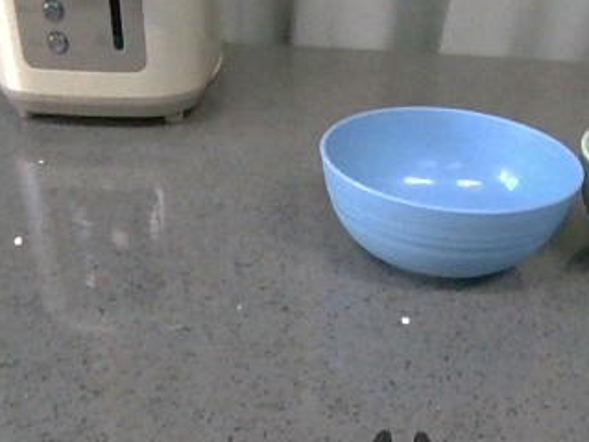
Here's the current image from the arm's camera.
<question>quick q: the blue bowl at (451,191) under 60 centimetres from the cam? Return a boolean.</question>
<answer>True</answer>
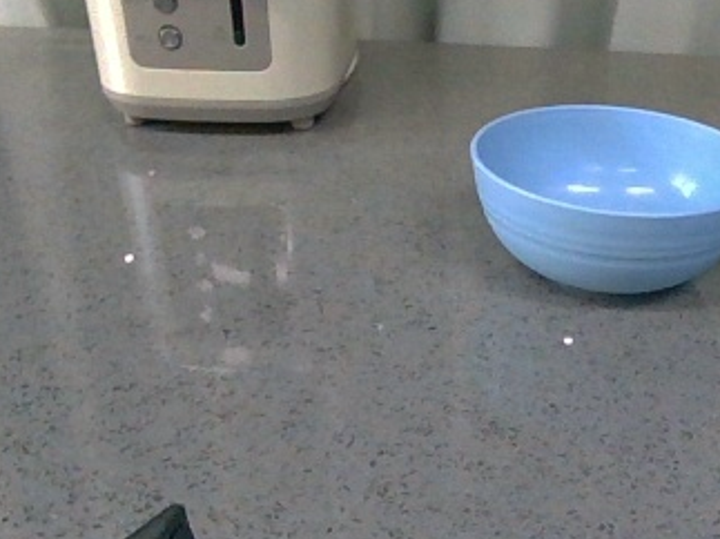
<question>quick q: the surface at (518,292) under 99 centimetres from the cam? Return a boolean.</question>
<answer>True</answer>
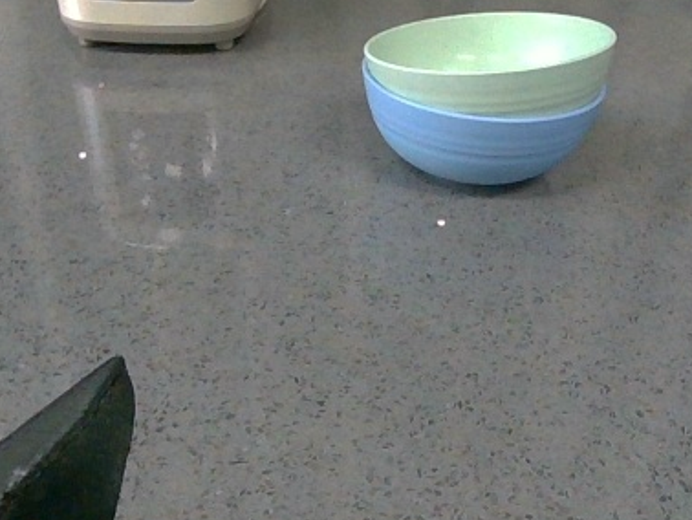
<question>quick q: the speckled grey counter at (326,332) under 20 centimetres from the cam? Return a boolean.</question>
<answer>False</answer>
